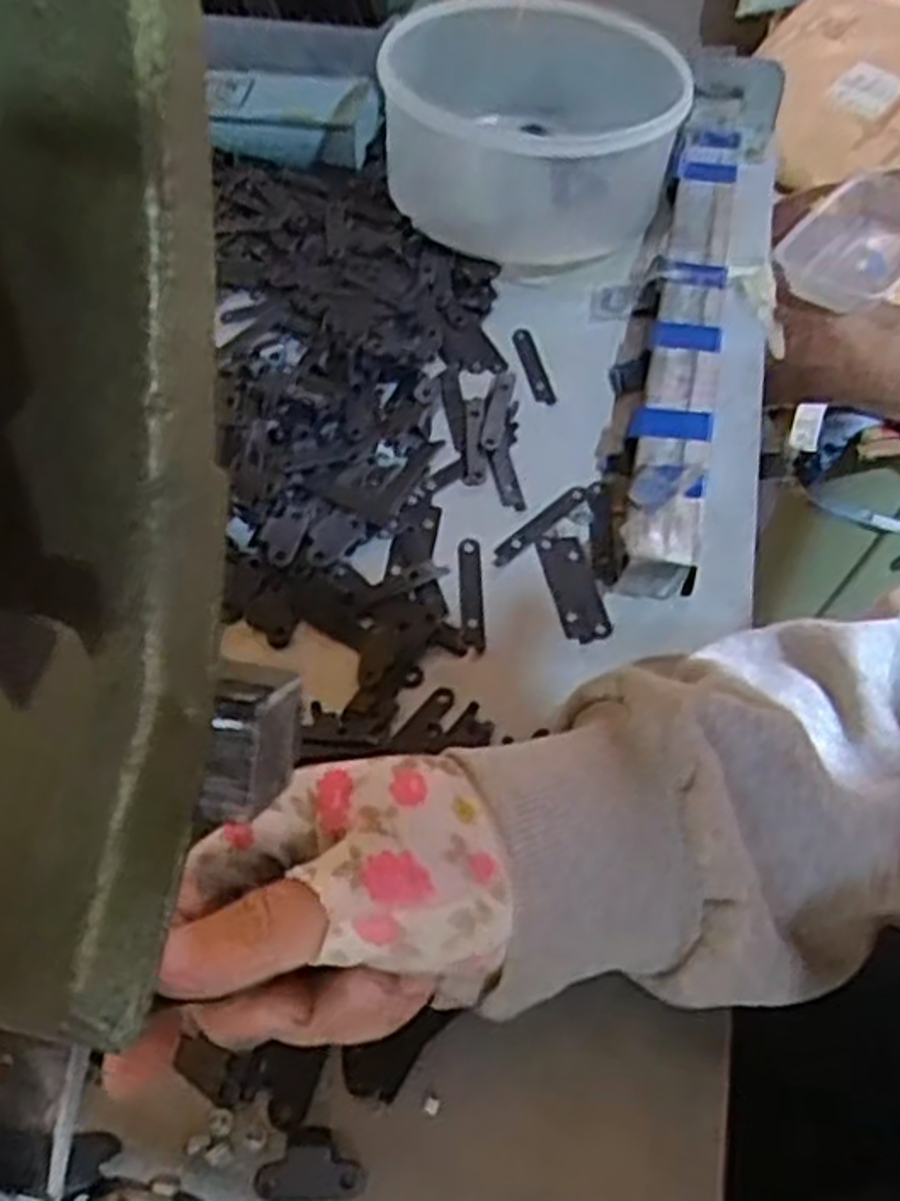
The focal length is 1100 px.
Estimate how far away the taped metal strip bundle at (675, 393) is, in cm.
50.4
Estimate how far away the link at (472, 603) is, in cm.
42.8
